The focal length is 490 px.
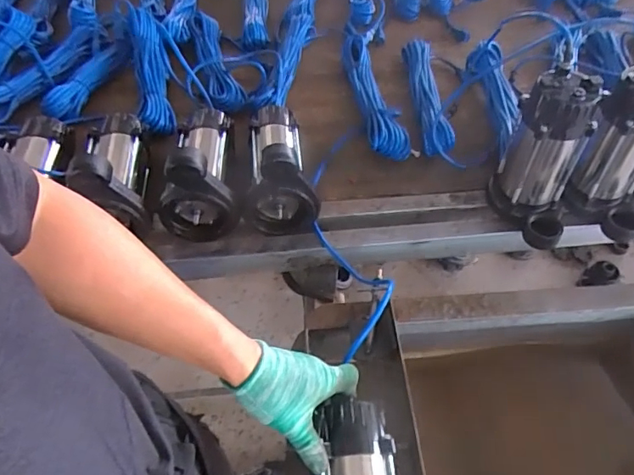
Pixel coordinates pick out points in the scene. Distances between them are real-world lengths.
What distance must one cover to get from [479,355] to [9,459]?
0.699 meters

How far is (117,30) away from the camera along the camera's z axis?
1.038 meters

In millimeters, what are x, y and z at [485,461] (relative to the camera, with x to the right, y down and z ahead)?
(258, 343, 738)

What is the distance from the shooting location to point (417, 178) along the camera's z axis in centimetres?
87.5

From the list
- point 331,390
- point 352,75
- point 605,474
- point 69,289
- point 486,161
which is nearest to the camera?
point 69,289

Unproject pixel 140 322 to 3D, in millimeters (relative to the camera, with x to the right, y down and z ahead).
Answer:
(-159, 77, 443)

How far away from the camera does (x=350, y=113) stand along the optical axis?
96.0cm

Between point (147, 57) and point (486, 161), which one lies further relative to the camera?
point (147, 57)

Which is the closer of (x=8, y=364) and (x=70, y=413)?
(x=8, y=364)

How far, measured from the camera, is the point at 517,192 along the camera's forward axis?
75.2 cm

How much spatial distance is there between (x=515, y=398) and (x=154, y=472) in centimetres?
58.8

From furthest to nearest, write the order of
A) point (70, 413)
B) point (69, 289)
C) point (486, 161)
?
point (486, 161), point (69, 289), point (70, 413)

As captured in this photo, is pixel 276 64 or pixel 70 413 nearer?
pixel 70 413

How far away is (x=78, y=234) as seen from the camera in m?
0.411

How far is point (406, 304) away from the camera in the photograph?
71.8 cm

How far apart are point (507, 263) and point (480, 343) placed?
3.273 feet

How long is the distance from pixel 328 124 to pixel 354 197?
21.3 cm

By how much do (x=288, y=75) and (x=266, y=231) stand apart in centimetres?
39.1

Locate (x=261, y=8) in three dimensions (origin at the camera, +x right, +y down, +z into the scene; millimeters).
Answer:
(-136, -567, 1206)

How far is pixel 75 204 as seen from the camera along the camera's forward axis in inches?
16.71

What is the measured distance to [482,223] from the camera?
2.645ft

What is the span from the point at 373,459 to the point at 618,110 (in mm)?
590

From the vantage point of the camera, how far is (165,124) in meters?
0.915
